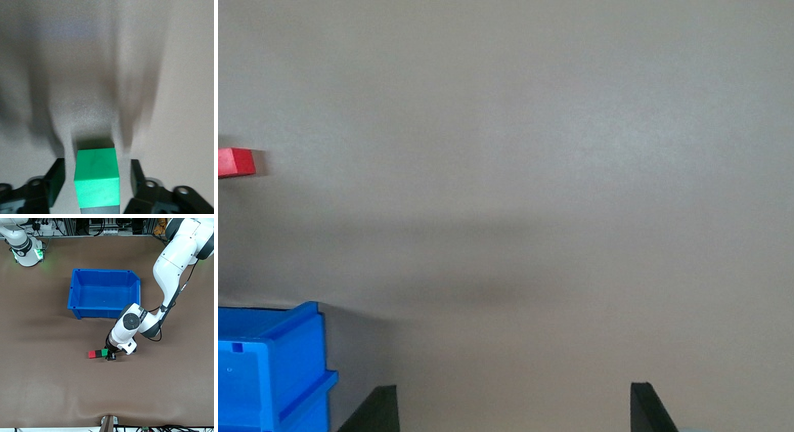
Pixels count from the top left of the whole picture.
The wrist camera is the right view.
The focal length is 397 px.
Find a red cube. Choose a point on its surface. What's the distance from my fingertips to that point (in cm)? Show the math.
Where the fingertips would meet: pixel (514, 391), depth ≈ 16.4 cm
Red cube: pixel (231, 163), depth ≈ 54.4 cm
Ahead = object depth - fingertip depth = 54.4 - 16.4 = 38.0 cm
Right of the fingertips ≈ -41.8 cm
Down from the fingertips ≈ -17.6 cm
Straight-line distance = √(ahead² + right² + down²) = √(38.0² + (-41.8)² + (-17.6)²) = 59.2 cm
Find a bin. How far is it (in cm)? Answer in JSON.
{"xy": [267, 379], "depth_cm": 48.2}
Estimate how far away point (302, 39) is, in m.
0.542
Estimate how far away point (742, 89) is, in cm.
52.8
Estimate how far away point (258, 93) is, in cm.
55.9
